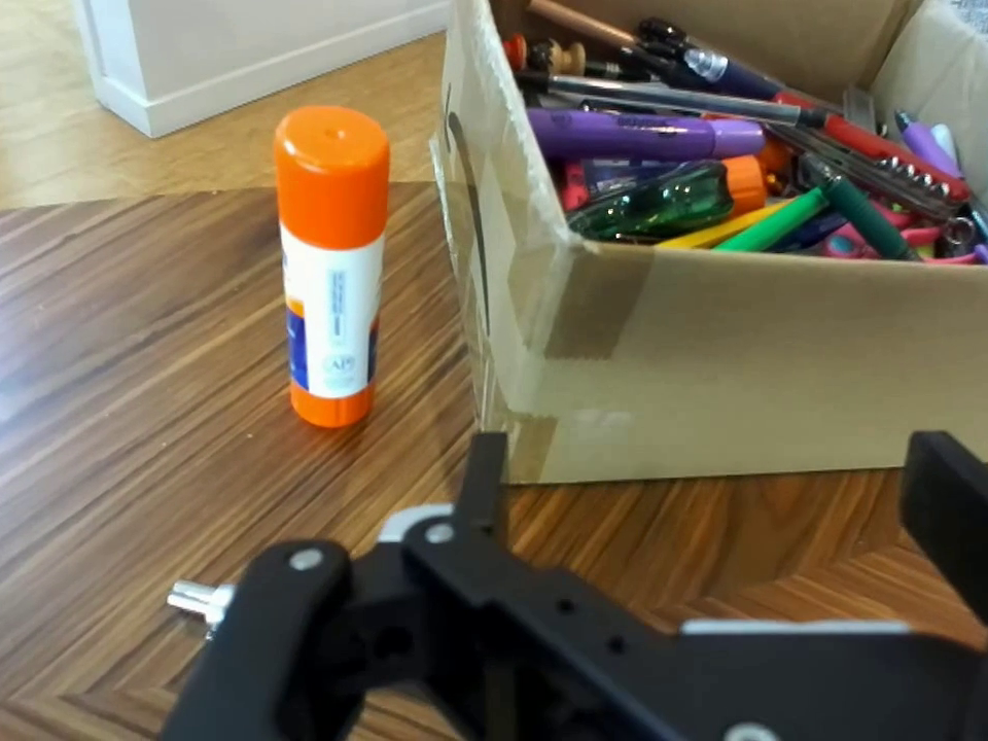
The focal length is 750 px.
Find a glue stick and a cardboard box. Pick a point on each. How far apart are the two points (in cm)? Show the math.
Glue stick: at (330, 145), depth ≈ 17.9 cm
Cardboard box: at (678, 363), depth ≈ 21.5 cm
Difference across the image ≈ 10.2 cm
Depth difference = 21.5 - 17.9 = 3.6 cm
Straight-line distance = √(difference across the image² + depth difference²) = √(10.2² + 3.6²) = 10.8 cm
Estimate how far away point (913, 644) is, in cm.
9.3
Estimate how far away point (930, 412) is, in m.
0.269
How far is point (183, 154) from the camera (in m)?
1.846
